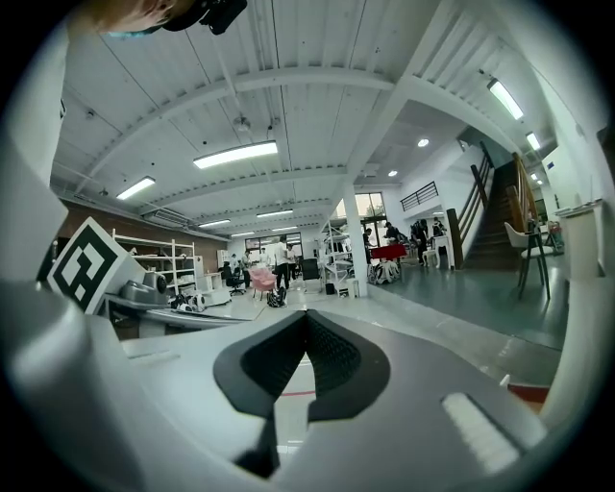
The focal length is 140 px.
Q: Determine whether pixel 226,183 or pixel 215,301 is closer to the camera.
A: pixel 226,183
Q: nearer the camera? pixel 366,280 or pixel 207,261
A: pixel 366,280
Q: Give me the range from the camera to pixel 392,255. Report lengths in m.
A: 3.43
